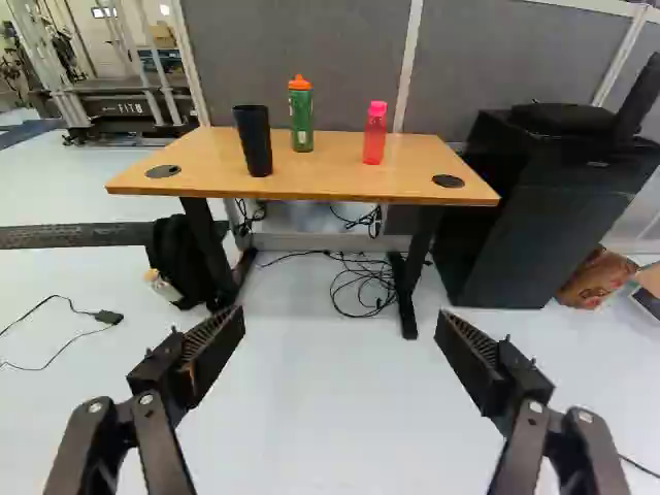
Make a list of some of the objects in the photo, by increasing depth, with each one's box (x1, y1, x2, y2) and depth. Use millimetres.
1. black cup: [233, 105, 272, 177], 611 mm
2. pink bottle: [363, 100, 388, 165], 734 mm
3. green bottle: [289, 74, 314, 153], 764 mm
4. black cabinet: [433, 111, 660, 308], 830 mm
5. black backpack: [145, 213, 219, 310], 989 mm
6. brown paper bag: [555, 246, 638, 309], 1079 mm
7. black power adapter: [94, 310, 124, 325], 1130 mm
8. cardboard box: [150, 21, 176, 48], 4391 mm

